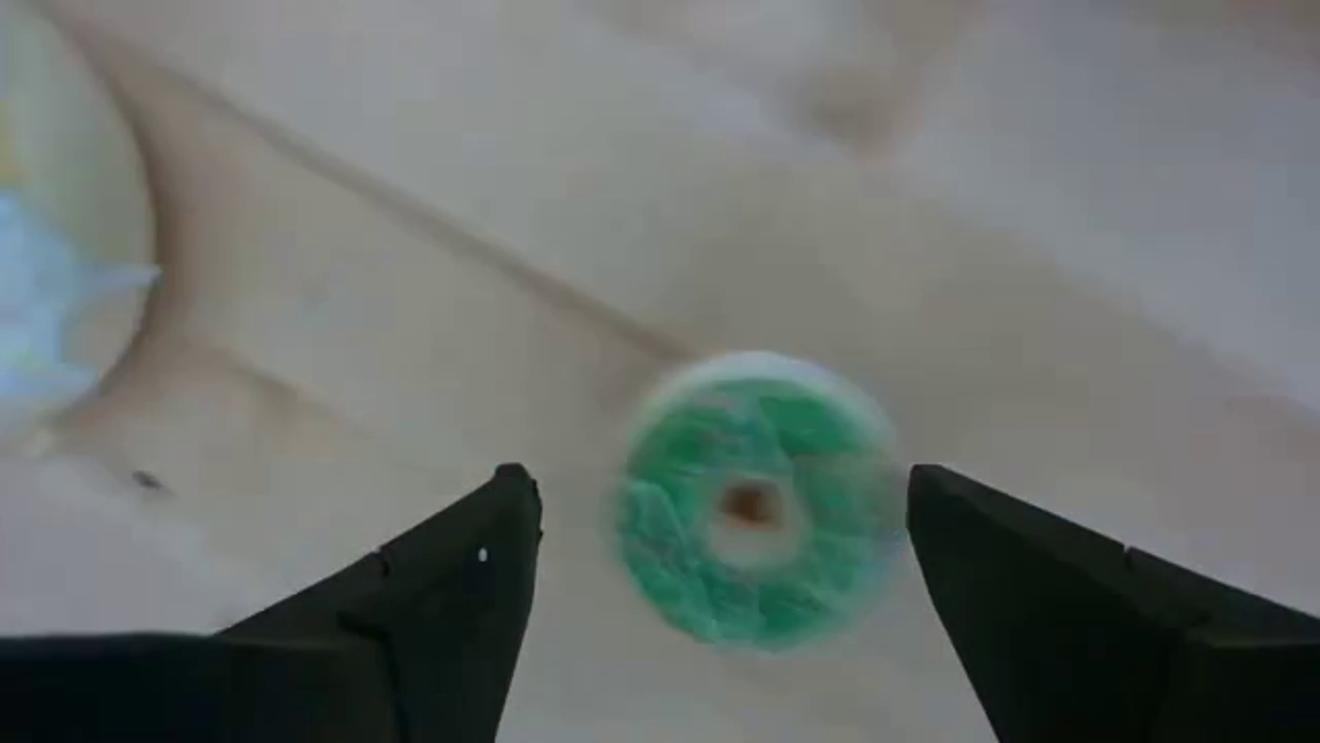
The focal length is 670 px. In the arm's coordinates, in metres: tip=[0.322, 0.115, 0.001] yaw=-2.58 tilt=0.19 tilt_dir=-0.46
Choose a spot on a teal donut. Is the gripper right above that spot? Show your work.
Teal donut: pixel (768, 430)
Where the gripper would land: (727, 489)
Offset right in the picture ≈ 0.006 m
Offset up in the picture ≈ 0.010 m
Picture right, in the arm's axes = (cos(yaw), sin(yaw)) = (cos(-2.58), sin(-2.58)) = (-0.846, -0.533)
Picture up, in the arm's axes = (-sin(yaw), cos(yaw)) = (0.533, -0.846)
Move = offset right × picture right + offset up × picture up = 0.006 × (-0.846, -0.533) + 0.010 × (0.533, -0.846) = (0.000, -0.012) m
New position = tip + move = (0.322, 0.115) + (0.000, -0.012) = (0.322, 0.103) m
Distance to move = √(0.000² + (-0.012)²) = 0.012 m
Lined up (within 0.02 m)? 0.012 < 0.02, so yes
